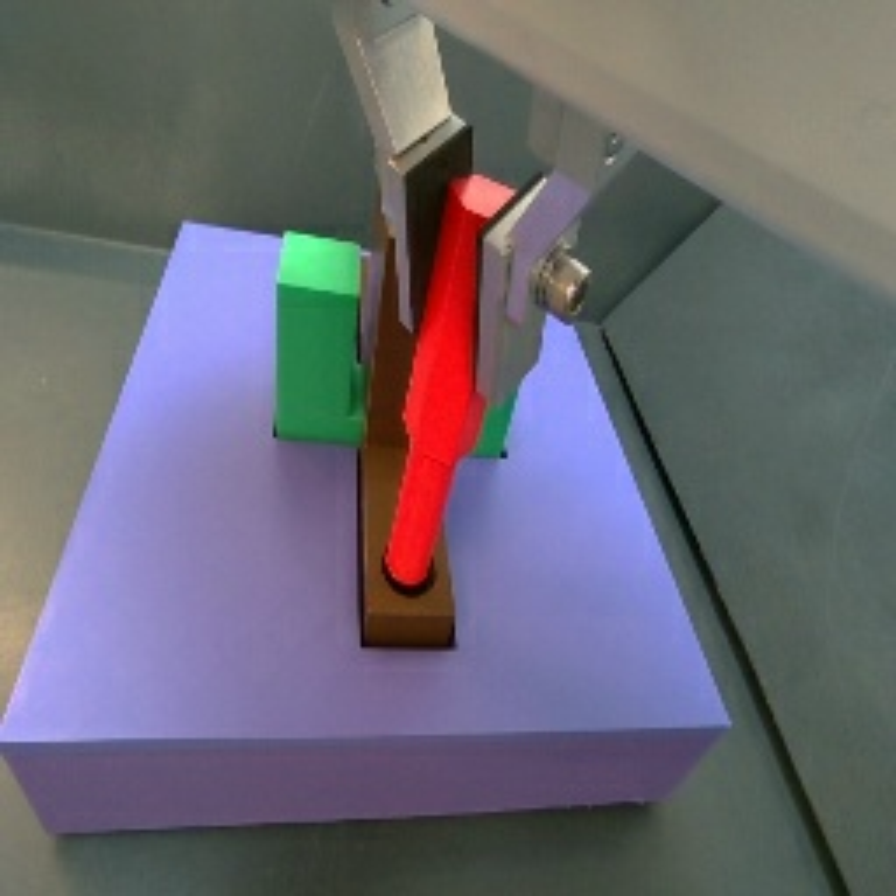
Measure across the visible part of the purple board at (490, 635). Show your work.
Physical size: about 23.6 cm
Edge pixels: (81, 509), (723, 707)
Size in pixels = sqrt((723 - 81)^2 + (707 - 509)^2) = 672 px
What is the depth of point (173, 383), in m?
0.235
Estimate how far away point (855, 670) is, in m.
0.245
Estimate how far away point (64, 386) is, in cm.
29.3
